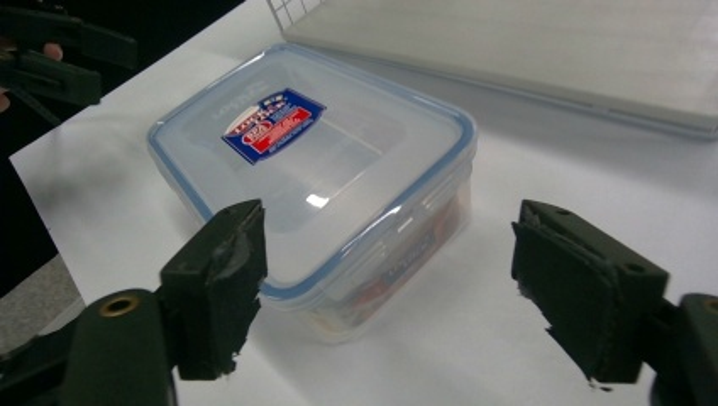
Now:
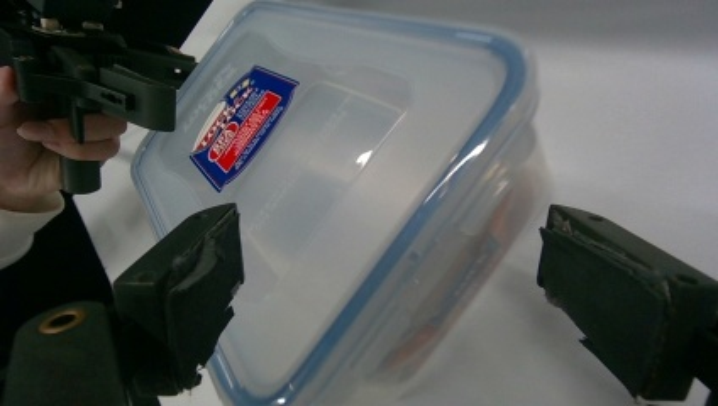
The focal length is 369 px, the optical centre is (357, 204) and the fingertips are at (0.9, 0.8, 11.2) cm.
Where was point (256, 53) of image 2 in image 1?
[287, 79]
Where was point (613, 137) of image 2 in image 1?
[509, 193]
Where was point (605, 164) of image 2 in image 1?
[502, 207]
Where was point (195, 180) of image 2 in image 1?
[226, 154]
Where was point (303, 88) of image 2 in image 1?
[329, 113]
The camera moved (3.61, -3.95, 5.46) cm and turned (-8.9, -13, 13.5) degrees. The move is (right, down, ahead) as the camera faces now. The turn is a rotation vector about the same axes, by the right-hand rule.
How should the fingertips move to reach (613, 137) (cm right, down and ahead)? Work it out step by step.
Match in image 1: (509, 193)
Lens distortion: small
With the camera's turn undone = (509, 193) rotated by (8.9, 13, -13.5) degrees = (609, 78)
Disparity in y = 78 - 137 = -59 px
Pixels from centre = 78 - 204 = -126 px
Depth = (focal length * move down - pixels from centre * move ahead) / disparity = (369 * (-3.95) - (-126) * 5.46) / (-59) = (-1457.55 - (-687.96)) / (-59) = -769.59 / (-59) = 13.0 cm
Right of the camera = (x - centre x) * depth / focal length = (613 - 357) * 13.0 / 369 = 9.0 cm
Down from the camera = (y - centre y) * depth / focal length = (137 - 204) * 13.0 / 369 = -2.4 cm
Offset = (right, down, depth) - fingertips = (9.0, -2.4, 13.0) - (0.9, 0.8, 11.2) = (8.1, -3.2, 1.8) cm
Would closing now pinch that exact spot? no
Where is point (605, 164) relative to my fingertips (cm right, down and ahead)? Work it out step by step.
Match in image 1: (502, 207)
Lens distortion: small
With the camera's turn undone = (502, 207) rotated by (8.9, 13, -13.5) degrees = (602, 96)
Disparity in y = 96 - 164 = -68 px
Pixels from centre = 96 - 204 = -108 px
Depth = (focal length * move down - pixels from centre * move ahead) / disparity = (369 * (-3.95) - (-108) * 5.46) / (-68) = (-1457.55 - (-589.68)) / (-68) = -867.87 / (-68) = 12.8 cm
Right of the camera = (x - centre x) * depth / focal length = (605 - 357) * 12.8 / 369 = 8.6 cm
Down from the camera = (y - centre y) * depth / focal length = (164 - 204) * 12.8 / 369 = -1.4 cm
Offset = (right, down, depth) - fingertips = (8.6, -1.4, 12.8) - (0.9, 0.8, 11.2) = (7.7, -2.2, 1.6) cm
Would closing now pinch that exact spot? no
